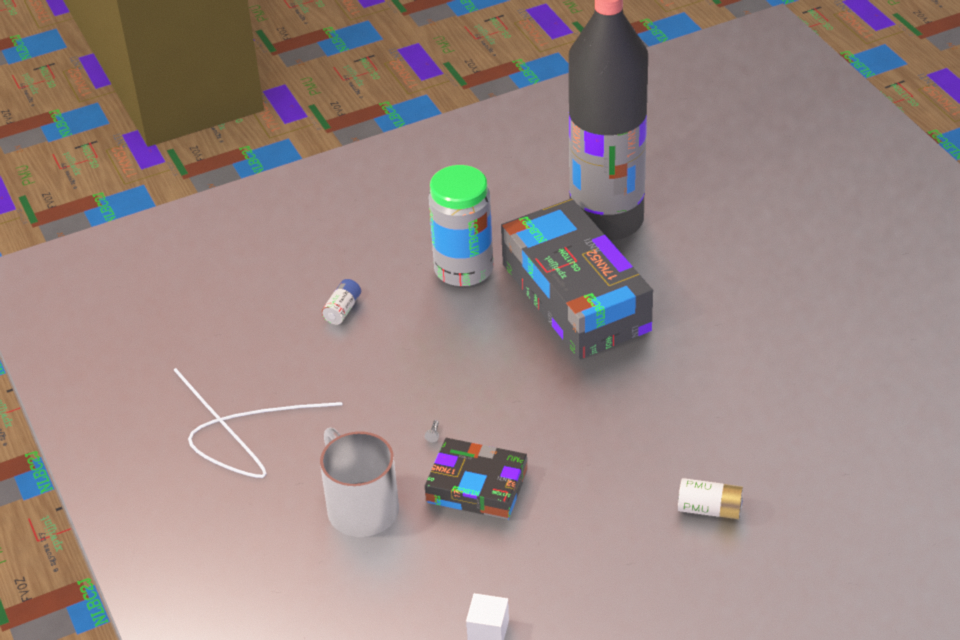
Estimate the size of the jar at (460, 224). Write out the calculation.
Physical span ≈ 13.9 cm
Edge pixels: (458, 165), (463, 285)
Apparent span = sqrt((463 - 458)^2 + (285 - 165)^2) = 120 px
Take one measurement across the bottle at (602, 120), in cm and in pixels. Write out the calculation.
Physical span ≈ 8.6 cm
Edge pixels: (569, 120), (646, 120)
Apparent span = 646 - 569 = 77 px
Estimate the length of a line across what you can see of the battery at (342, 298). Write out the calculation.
Physical span ≈ 5.6 cm
Edge pixels: (328, 321), (354, 281)
Apparent span = sqrt((354 - 328)^2 + (321 - 281)^2) = 48 px
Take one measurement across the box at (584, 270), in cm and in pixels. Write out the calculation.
Physical span ≈ 10.8 cm
Edge pixels: (538, 307), (614, 247)
Apparent span = sqrt((614 - 538)^2 + (307 - 247)^2) = 97 px
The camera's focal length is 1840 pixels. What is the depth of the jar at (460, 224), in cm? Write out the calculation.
Distance = focal length * physical span / apparent span = 1840 * 13.9 / 120 = 213.1 cm
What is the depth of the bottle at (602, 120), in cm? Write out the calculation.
Distance = focal length * physical span / apparent span = 1840 * 8.6 / 77 = 205.5 cm
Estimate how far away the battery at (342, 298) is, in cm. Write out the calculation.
Distance = focal length * physical span / apparent span = 1840 * 5.6 / 48 = 214.7 cm
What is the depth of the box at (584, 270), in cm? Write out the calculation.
Distance = focal length * physical span / apparent span = 1840 * 10.8 / 97 = 204.9 cm
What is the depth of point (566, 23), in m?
4.00
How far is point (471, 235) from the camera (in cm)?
204.3
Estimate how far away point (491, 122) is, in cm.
232.1
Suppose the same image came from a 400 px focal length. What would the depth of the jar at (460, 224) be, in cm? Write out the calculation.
Distance = focal length * physical span / apparent span = 400 * 13.9 / 120 = 46.3 cm
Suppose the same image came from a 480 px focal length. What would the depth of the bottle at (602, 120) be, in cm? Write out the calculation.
Distance = focal length * physical span / apparent span = 480 * 8.6 / 77 = 53.6 cm
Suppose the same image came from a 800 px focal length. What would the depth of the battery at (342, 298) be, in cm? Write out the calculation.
Distance = focal length * physical span / apparent span = 800 * 5.6 / 48 = 93.3 cm
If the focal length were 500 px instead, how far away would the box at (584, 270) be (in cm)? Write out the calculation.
Distance = focal length * physical span / apparent span = 500 * 10.8 / 97 = 55.7 cm
